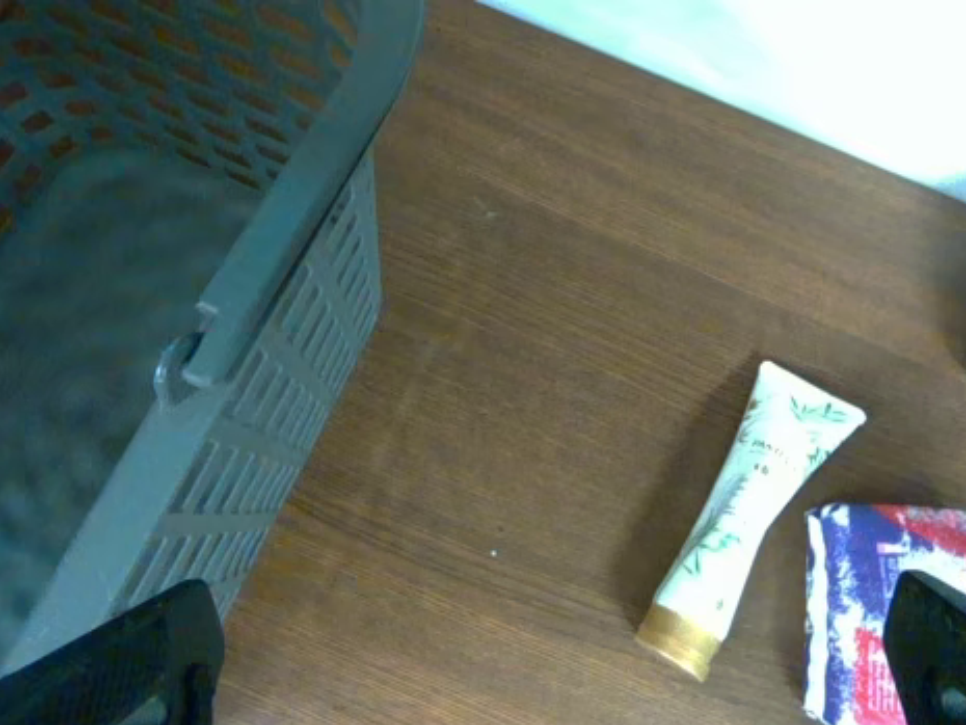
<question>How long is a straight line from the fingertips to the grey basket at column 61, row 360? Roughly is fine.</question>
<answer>0.44 m.</answer>
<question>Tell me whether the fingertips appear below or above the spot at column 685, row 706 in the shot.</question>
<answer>Above.</answer>
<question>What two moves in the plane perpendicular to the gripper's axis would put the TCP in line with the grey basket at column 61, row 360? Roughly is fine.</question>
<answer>0.30 m to the left and 0.10 m down.</answer>
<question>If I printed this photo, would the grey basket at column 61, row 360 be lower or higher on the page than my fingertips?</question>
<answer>Higher.</answer>
